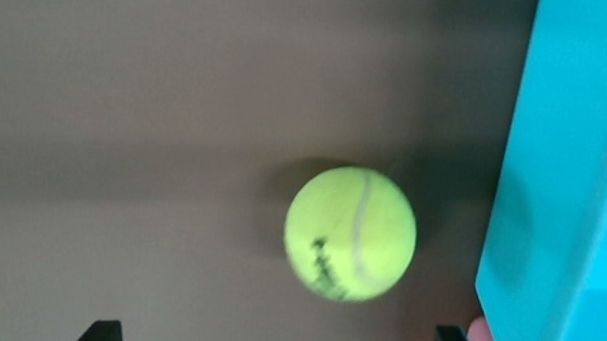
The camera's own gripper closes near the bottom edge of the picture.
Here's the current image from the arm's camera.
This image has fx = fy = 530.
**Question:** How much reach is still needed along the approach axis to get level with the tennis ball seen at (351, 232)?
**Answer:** Around 3 in forward.

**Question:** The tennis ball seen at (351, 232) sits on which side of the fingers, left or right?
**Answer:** right

